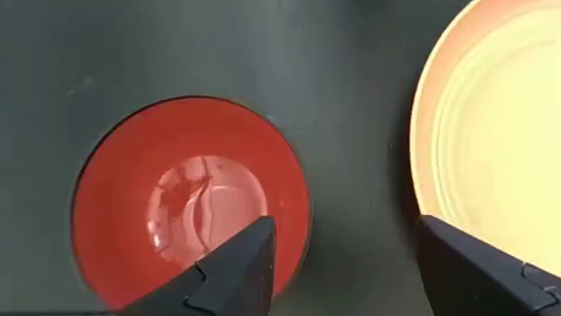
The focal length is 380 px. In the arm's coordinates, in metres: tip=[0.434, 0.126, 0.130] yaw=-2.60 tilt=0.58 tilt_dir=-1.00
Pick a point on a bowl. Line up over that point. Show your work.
Bowl: pixel (170, 213)
Spot straight below the gripper: (335, 248)
Error right in the picture ≈ -0.092 m
Error up in the picture ≈ 0.018 m
Picture right, in the arm's axes = (cos(yaw), sin(yaw)) = (cos(-2.60), sin(-2.60)) = (-0.857, -0.516)
Picture up, in the arm's axes = (-sin(yaw), cos(yaw)) = (0.516, -0.857)
Move = error right * picture right + error up * picture up = -0.092 * (-0.857, -0.516) + 0.018 * (0.516, -0.857) = (0.088, 0.032) m
Goal = tip + move = (0.434, 0.126) + (0.088, 0.032) = (0.522, 0.158) m
Length of the move = sqrt(0.088^2 + 0.032^2) = 0.094 m
Lined up already (within 0.02 m)? 0.094 >= 0.02, so no
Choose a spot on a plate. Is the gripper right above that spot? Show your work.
Plate: pixel (556, 130)
Spot straight below the gripper: (335, 248)
Error right in the picture ≈ 0.142 m
Error up in the picture ≈ 0.072 m
Picture right, in the arm's axes = (cos(yaw), sin(yaw)) = (cos(-2.60), sin(-2.60)) = (-0.857, -0.516)
Picture up, in the arm's axes = (-sin(yaw), cos(yaw)) = (0.516, -0.857)
Move = error right * picture right + error up * picture up = 0.142 * (-0.857, -0.516) + 0.072 * (0.516, -0.857) = (-0.085, -0.135) m
Goal = tip + move = (0.434, 0.126) + (-0.085, -0.135) = (0.349, -0.009) m
Length of the move = sqrt((-0.085)^2 + (-0.135)^2) = 0.160 m
Lined up (within 0.02 m)? 0.160 >= 0.02, so no
